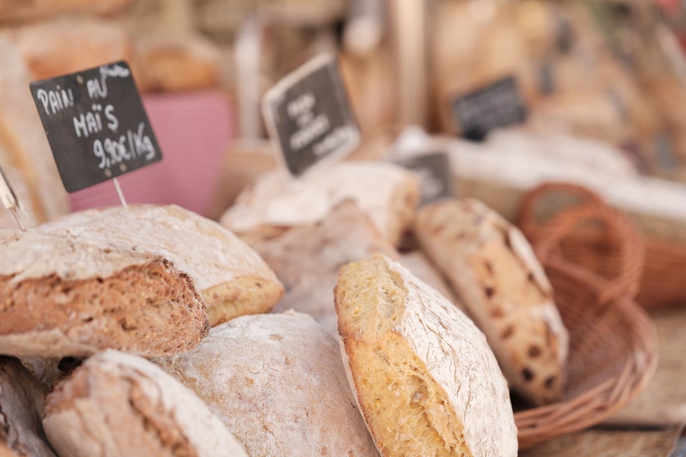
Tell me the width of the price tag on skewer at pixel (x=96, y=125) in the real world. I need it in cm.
9.5 cm

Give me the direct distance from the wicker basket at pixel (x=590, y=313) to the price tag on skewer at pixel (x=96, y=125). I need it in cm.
64.6 cm

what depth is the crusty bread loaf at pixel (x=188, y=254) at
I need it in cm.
83.0 cm

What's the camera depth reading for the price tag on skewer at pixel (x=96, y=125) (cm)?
88.2 cm

